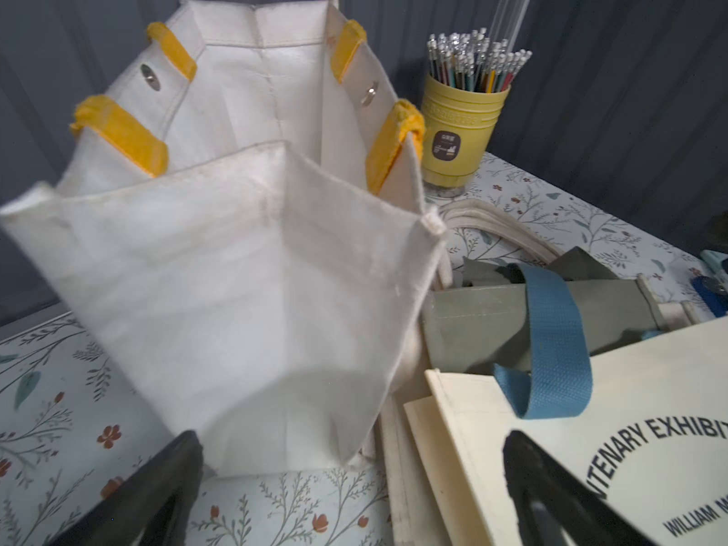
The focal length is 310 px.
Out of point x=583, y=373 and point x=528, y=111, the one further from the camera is point x=528, y=111.
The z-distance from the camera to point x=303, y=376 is 18.7 centimetres.
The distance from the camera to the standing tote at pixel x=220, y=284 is 12.2 centimetres.
